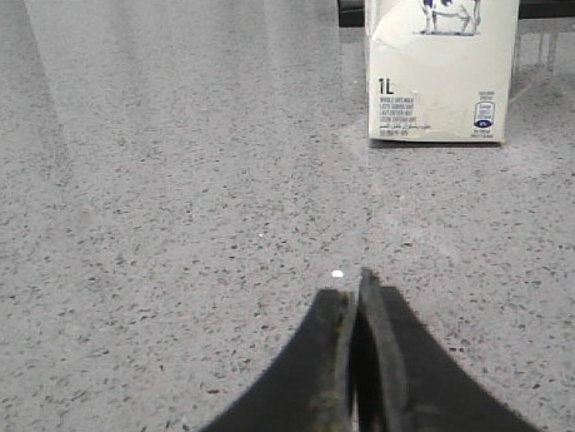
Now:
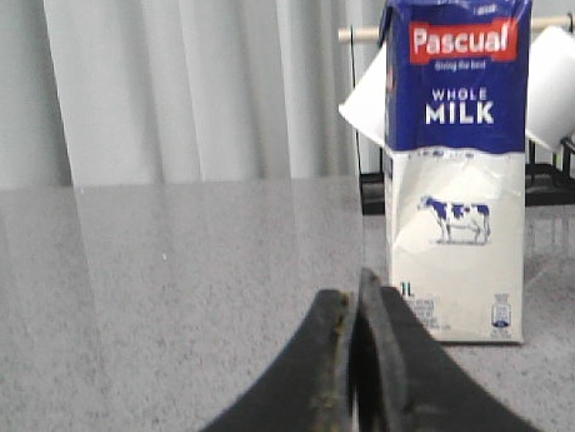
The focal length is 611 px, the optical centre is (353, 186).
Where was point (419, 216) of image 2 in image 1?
[402, 2]
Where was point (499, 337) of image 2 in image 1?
[480, 137]
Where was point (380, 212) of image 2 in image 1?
[359, 22]
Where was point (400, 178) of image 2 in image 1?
out of view
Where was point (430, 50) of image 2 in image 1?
out of view
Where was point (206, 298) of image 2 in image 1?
[172, 103]
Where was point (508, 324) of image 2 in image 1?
[490, 124]
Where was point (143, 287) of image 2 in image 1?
[103, 92]
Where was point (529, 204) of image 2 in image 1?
[518, 17]
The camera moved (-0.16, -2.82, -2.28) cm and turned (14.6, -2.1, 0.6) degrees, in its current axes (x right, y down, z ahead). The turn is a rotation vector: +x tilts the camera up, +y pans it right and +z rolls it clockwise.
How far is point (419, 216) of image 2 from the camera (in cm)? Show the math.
Same point in image 1: (402, 2)
Lens distortion: small
With the camera's turn undone = (402, 2) rotated by (-14.6, 2.1, -0.6) degrees = (421, 162)
Shift in y = 162 - 216 = -54 px
Pixels from centre = 162 - 186 = -24 px
Depth = (focal length * move down - pixels from centre * move ahead) / shift = (611 * (-2.82) - (-24) * (-2.28)) / (-54) = (-1723.02 - 54.72) / (-54) = -1777.74 / (-54) = 32.9 cm
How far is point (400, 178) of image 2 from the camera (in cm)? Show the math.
Same point in image 1: out of view, so can't triangulate
Estimated depth ≈ 33.0 cm
